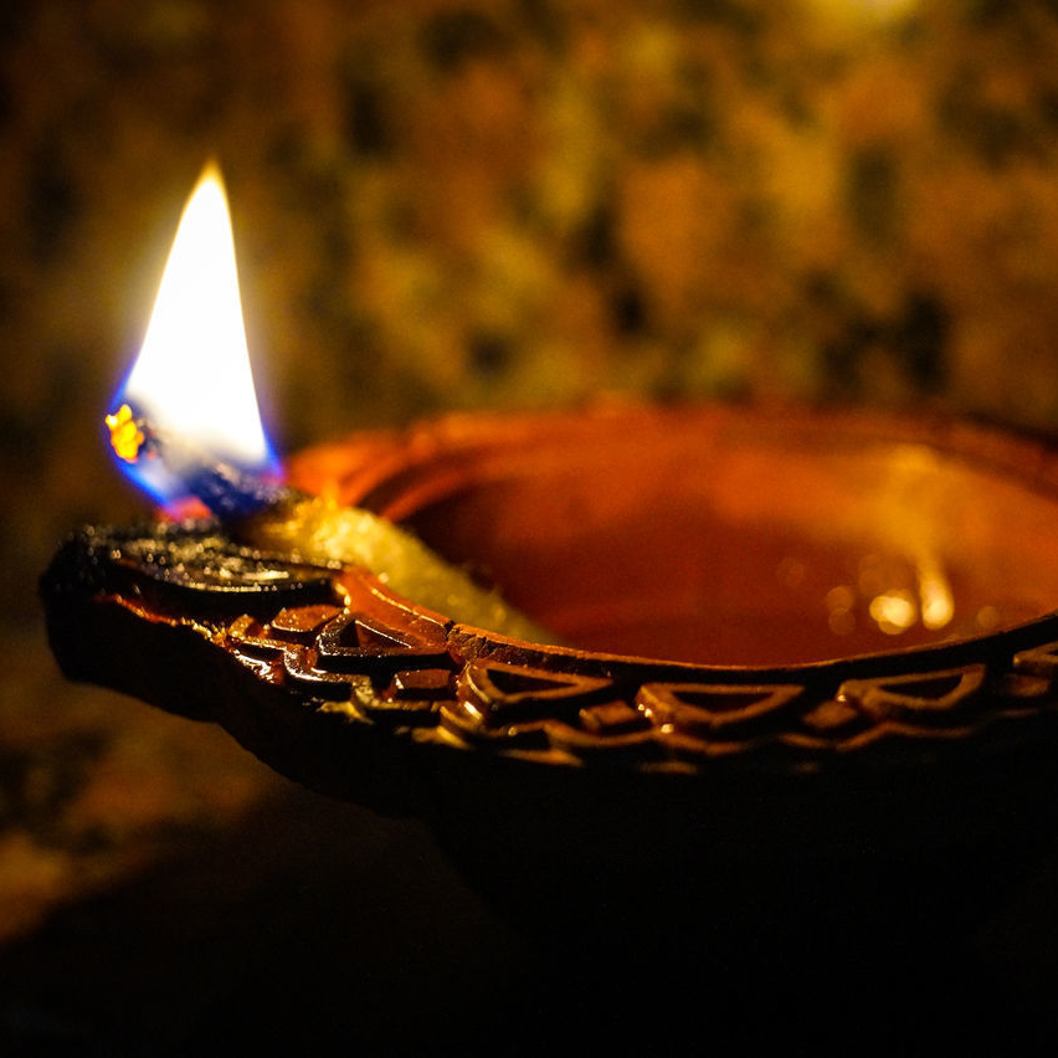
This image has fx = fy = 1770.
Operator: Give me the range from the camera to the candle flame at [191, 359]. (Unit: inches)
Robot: Maybe 4.7 in.
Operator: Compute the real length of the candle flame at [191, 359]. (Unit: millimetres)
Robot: close to 23 mm
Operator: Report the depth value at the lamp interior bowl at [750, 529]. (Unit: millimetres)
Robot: 139 mm, roughly.
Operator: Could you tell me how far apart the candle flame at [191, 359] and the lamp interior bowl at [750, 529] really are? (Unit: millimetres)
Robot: Close to 44 mm.
